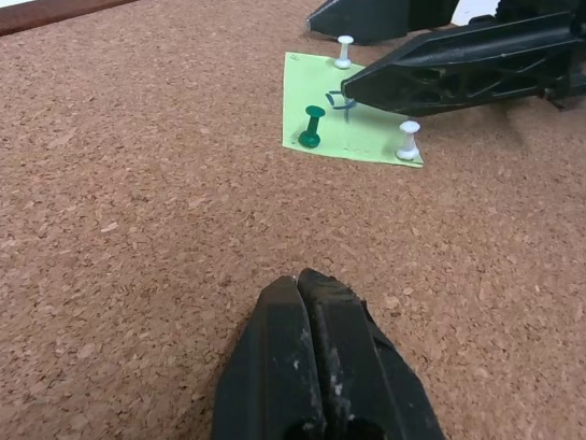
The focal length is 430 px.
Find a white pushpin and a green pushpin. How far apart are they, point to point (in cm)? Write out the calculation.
White pushpin: pixel (410, 127), depth ≈ 14.3 cm
Green pushpin: pixel (310, 138), depth ≈ 14.7 cm
Offset across the image ≈ 3.4 cm
Depth offset = 14.7 - 14.3 = 0.4 cm
Total distance = sqrt(offset across the image^2 + depth offset^2) = sqrt(3.4^2 + 0.4^2) = 3.4 cm
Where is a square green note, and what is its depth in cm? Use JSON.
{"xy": [369, 135], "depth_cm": 15.9}
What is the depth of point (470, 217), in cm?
13.8
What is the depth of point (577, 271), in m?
0.130
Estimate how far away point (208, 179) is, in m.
0.130
